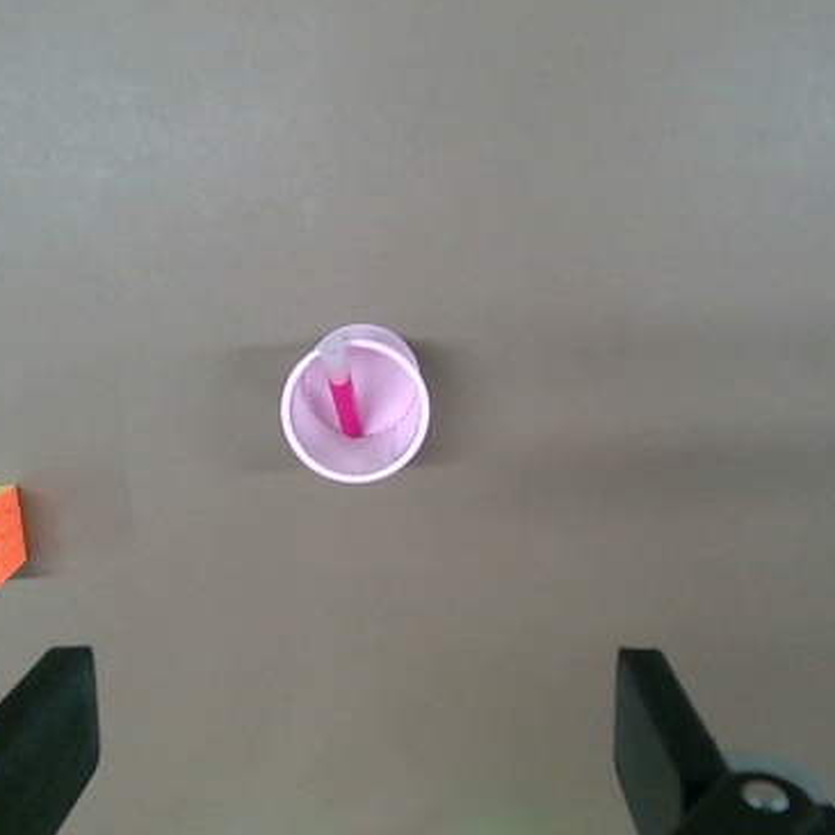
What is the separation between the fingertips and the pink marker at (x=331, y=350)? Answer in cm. My estimate: 38.3 centimetres.
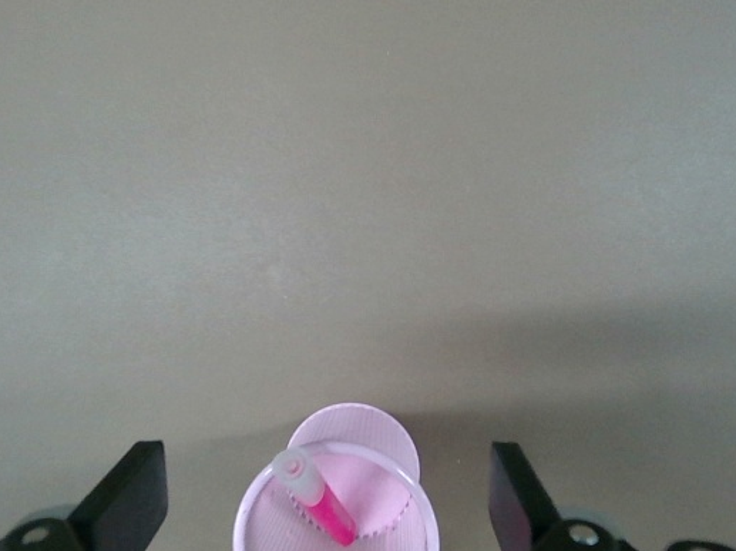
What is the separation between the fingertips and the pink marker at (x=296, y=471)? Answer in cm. My estimate: 6.9 centimetres.
